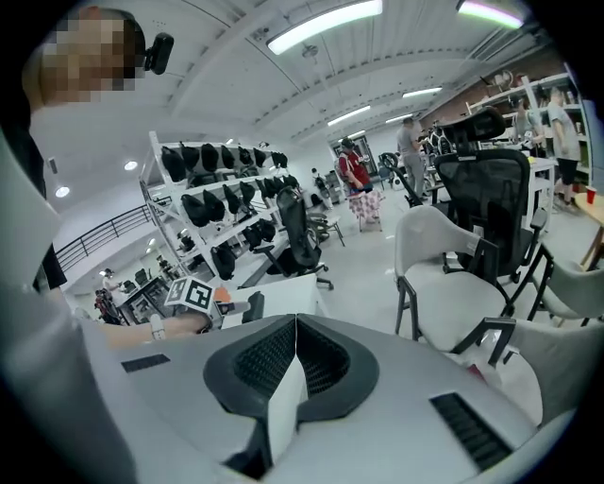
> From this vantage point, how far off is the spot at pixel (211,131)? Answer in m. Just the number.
1.71
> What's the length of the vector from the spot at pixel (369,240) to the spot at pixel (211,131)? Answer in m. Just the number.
3.02
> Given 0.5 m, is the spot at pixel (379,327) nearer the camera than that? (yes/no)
no
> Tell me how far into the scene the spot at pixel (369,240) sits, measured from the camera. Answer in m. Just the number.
2.07
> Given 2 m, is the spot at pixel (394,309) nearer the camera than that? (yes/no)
yes
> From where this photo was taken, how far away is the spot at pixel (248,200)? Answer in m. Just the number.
1.33
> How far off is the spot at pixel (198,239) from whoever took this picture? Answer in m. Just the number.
0.87
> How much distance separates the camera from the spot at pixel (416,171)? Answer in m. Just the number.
2.12
